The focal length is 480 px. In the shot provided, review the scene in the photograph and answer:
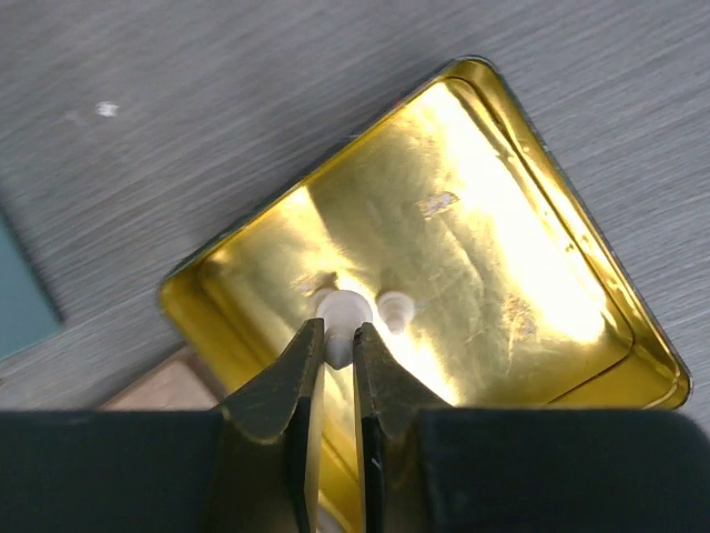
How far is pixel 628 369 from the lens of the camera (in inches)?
9.45

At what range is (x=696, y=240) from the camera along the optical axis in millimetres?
238

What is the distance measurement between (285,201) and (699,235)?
0.674ft

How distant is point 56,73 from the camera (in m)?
0.242

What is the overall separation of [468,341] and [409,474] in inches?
8.43

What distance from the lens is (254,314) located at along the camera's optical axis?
0.257m

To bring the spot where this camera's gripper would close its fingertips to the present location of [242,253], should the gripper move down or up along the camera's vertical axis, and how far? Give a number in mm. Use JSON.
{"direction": "up", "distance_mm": 27}

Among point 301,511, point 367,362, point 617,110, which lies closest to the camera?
point 301,511

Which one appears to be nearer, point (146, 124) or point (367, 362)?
point (367, 362)

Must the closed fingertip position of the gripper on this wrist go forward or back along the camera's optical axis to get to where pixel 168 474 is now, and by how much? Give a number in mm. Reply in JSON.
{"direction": "back", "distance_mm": 117}

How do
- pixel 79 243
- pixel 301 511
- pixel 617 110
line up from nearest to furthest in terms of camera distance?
pixel 301 511 → pixel 617 110 → pixel 79 243

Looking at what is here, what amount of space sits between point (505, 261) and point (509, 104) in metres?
0.086

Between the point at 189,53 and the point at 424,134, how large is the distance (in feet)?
0.402

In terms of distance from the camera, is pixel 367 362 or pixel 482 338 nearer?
pixel 367 362

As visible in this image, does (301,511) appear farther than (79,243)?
No

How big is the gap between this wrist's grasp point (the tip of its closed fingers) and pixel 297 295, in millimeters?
108

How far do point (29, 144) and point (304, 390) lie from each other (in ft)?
0.807

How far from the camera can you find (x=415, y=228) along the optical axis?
9.53 inches

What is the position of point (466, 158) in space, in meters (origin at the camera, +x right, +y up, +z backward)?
(0.054, 0.052, -0.233)

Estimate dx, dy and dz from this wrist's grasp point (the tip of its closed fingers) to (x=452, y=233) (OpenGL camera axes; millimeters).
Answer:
(54, 36, -92)

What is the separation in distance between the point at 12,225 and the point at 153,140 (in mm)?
97

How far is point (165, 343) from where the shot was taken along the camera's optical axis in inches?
10.58

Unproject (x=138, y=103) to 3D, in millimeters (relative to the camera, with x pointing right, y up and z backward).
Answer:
(-111, 83, -242)

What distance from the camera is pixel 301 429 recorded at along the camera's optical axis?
0.262 feet

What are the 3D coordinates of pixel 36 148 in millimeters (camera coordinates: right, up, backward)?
(-169, 63, -251)

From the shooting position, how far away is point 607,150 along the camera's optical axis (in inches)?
9.13

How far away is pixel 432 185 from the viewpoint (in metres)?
0.237
